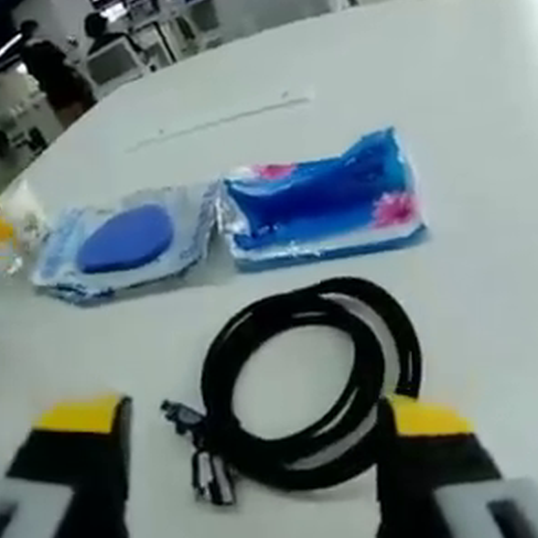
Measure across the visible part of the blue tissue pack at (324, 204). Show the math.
Actual size ~ 13.5 cm
Edge pixels: (222, 230), (414, 182)
Size in the image = sqrt((414 - 222)**2 + (230 - 182)**2) = 198 px
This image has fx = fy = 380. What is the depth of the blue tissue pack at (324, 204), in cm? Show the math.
Depth = focal length * actual size / size in the image = 380 * 13.5 / 198 = 25.9 cm
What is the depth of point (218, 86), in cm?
64.0
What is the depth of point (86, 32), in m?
2.525
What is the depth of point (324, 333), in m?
0.195
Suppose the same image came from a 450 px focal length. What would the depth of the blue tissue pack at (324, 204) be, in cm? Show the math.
Depth = focal length * actual size / size in the image = 450 * 13.5 / 198 = 30.7 cm
